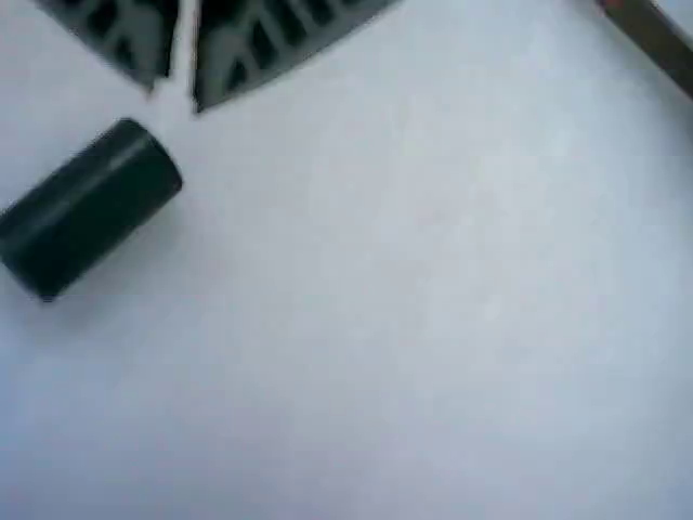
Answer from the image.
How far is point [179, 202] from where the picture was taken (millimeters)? about 255 millimeters
